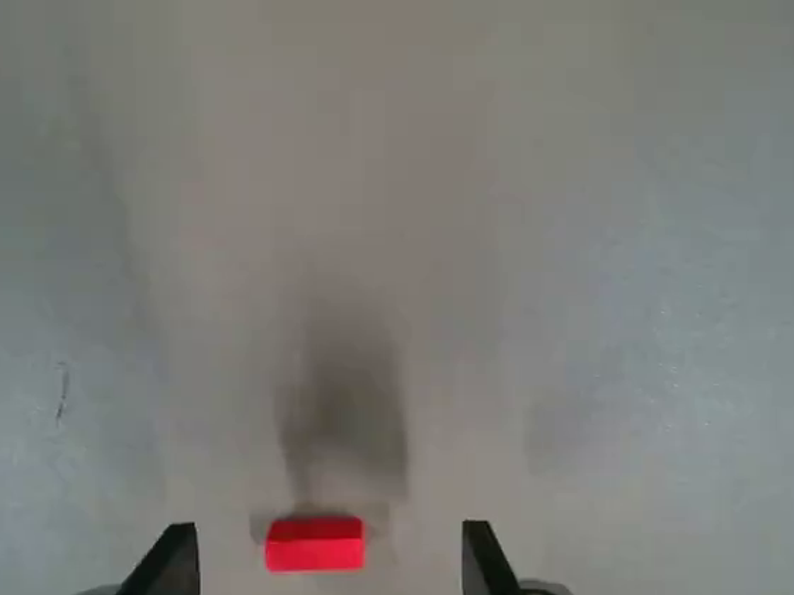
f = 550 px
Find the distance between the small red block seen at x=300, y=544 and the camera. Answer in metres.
0.174
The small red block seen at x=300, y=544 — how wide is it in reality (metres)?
0.017
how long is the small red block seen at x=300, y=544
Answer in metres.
0.032
